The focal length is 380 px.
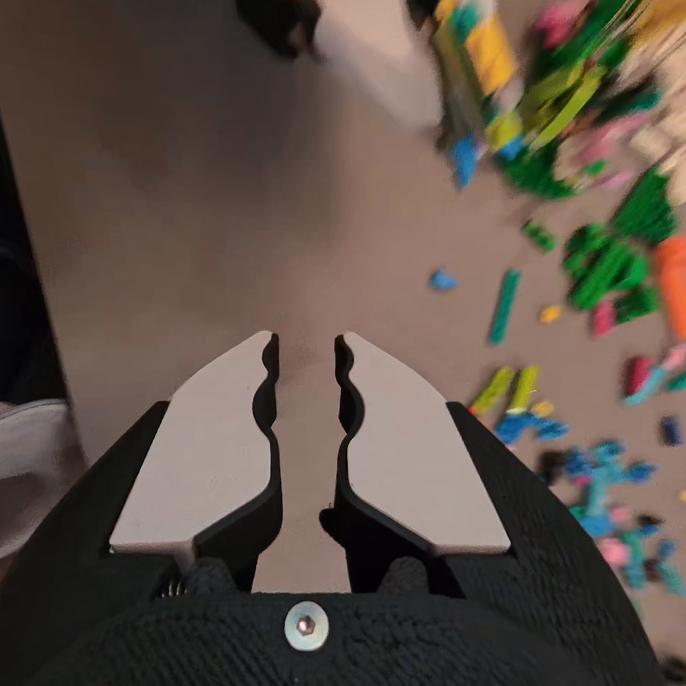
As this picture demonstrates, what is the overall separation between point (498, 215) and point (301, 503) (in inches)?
8.69

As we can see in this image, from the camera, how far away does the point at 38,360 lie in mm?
280

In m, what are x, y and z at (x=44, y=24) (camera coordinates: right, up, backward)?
(-0.149, 0.158, -0.186)

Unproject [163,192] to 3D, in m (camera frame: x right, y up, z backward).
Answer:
(-0.098, 0.081, -0.205)

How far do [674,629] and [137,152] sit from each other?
508 mm

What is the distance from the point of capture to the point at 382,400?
0.313 ft

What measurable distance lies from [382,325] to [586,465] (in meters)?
0.177

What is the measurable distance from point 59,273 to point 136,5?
0.469ft

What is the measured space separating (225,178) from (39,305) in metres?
0.192

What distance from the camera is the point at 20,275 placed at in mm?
265

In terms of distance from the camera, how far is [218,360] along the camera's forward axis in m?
0.107

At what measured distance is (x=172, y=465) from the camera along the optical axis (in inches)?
2.88

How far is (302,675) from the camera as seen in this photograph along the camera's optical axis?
0.043 metres

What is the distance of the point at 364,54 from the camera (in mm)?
129

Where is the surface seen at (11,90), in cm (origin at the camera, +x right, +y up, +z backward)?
(-16.6, 12.5, -18.3)

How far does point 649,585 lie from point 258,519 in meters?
0.377

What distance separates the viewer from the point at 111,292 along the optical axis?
0.200 m

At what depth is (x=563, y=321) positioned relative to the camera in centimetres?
27.4
